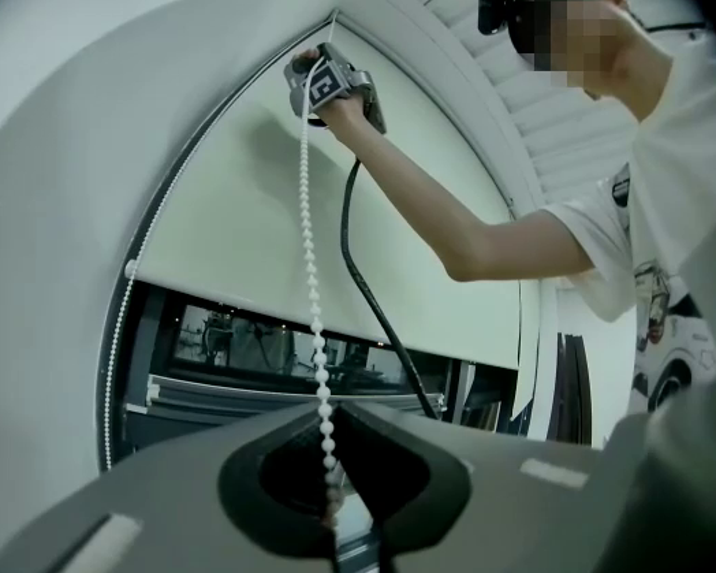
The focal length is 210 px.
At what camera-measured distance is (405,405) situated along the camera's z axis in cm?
46.8

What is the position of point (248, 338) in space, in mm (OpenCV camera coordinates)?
(-176, 82, 296)

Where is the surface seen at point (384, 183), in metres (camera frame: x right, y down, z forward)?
(0.036, -0.134, 0.258)

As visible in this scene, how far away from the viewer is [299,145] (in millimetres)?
312

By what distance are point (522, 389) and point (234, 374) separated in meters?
1.587

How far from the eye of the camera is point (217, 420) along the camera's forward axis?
223 mm

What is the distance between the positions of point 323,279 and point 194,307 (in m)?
0.199

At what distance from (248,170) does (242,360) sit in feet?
0.946

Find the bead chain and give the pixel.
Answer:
(312, 271)

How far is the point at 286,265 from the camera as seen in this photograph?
0.270 meters

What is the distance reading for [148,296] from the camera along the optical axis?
190 mm

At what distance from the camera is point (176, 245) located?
0.182 m

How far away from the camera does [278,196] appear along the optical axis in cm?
27.3

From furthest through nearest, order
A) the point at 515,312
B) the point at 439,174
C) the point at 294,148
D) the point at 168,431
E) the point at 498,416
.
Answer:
the point at 498,416 > the point at 515,312 > the point at 439,174 > the point at 294,148 > the point at 168,431

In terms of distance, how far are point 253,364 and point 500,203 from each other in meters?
1.656

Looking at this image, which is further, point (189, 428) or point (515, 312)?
point (515, 312)

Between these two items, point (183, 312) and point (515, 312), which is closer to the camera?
point (183, 312)

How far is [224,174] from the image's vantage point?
228 mm
